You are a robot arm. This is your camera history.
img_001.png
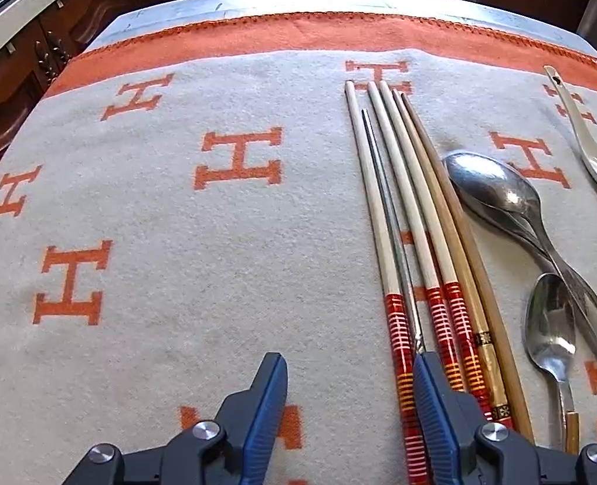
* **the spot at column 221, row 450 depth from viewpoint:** 74 mm
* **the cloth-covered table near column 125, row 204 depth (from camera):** 177 mm
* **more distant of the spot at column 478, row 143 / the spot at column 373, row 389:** the spot at column 478, row 143
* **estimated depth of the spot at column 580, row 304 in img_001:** 128 mm
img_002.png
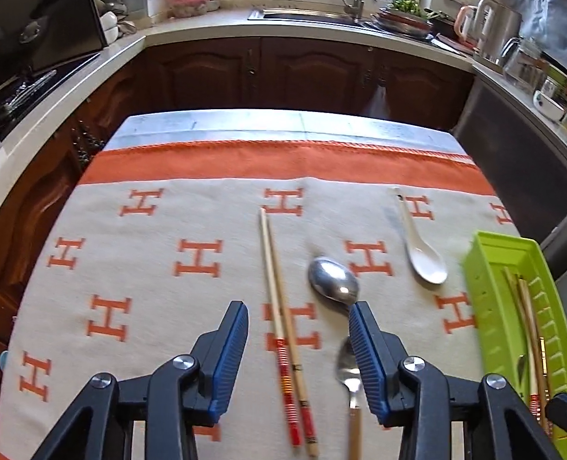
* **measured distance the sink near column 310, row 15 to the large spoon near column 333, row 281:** 1157 mm
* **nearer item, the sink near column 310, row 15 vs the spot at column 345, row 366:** the spot at column 345, row 366
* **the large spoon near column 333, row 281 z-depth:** 255 mm
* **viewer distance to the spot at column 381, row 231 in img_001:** 157 mm
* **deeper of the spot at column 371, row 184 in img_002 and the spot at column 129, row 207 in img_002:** the spot at column 371, row 184 in img_002
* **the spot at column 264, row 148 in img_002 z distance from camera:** 396 mm
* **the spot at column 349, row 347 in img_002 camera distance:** 216 mm
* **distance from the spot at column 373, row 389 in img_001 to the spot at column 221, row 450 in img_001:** 67 mm
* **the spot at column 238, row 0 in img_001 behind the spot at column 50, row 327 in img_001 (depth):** 203 mm
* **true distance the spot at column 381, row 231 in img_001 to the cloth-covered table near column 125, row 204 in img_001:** 132 mm
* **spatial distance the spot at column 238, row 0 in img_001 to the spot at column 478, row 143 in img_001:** 321 mm
